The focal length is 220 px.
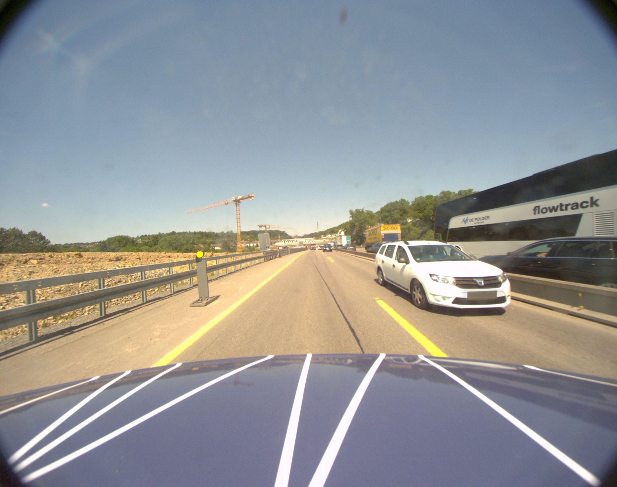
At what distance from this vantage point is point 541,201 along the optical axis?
26.3 feet

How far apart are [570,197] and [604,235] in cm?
153

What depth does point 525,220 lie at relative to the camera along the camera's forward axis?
867 cm

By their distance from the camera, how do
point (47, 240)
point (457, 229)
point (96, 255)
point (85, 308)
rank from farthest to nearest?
point (47, 240), point (96, 255), point (457, 229), point (85, 308)

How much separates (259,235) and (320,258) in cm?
776

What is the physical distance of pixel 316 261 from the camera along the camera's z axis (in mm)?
19961

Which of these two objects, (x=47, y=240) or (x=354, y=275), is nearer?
(x=354, y=275)

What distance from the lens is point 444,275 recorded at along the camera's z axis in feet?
18.5

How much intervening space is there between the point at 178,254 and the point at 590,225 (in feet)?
88.1

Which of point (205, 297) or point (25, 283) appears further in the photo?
point (25, 283)

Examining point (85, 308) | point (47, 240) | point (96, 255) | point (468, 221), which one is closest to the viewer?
point (85, 308)

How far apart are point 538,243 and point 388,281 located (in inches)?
264

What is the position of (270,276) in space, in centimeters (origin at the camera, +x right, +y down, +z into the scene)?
(-209, 165, 1157)

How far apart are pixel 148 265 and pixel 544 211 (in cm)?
2201

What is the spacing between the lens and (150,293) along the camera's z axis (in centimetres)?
644

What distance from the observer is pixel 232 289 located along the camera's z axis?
8.61 m

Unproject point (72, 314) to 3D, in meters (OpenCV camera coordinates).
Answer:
(-4.78, 1.37, 4.36)

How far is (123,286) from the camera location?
10.6 metres

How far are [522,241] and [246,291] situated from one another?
1116 centimetres

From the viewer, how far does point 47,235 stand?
64.8 metres

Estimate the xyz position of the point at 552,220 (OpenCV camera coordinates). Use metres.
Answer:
(8.61, -0.90, 7.70)

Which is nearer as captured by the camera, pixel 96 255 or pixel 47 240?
pixel 96 255

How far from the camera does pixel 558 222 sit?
24.5 feet
